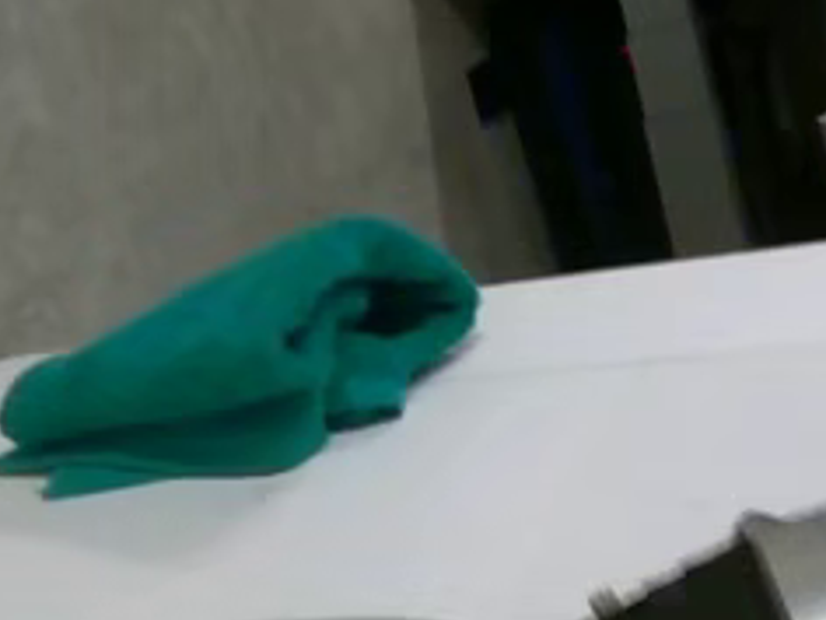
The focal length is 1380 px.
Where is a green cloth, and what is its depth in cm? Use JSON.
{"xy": [306, 338], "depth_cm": 63.8}
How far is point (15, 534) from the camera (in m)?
0.69
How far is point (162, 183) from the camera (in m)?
1.25
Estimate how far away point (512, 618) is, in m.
0.48
